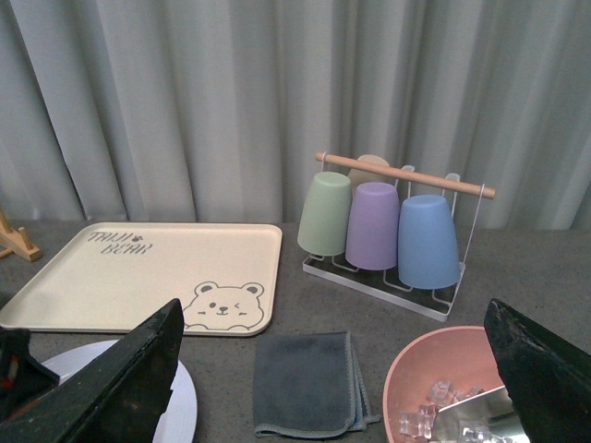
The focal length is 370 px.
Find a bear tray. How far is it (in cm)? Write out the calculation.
Pixel: (138, 268)
Endpoints: (34, 276), (275, 281)
Span in the image = √((275 − 34)² + (281 − 276)²) = 241 px
Actual span ≈ 38.8 cm
Distance from the camera = focal length × actual span / span in the image = 370 × 38.8 / 241 = 59.6 cm
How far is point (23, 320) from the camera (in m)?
0.52
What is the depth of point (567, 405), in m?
0.07
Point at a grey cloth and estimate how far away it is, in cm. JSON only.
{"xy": [309, 383], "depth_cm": 41.4}
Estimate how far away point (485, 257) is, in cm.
64.0
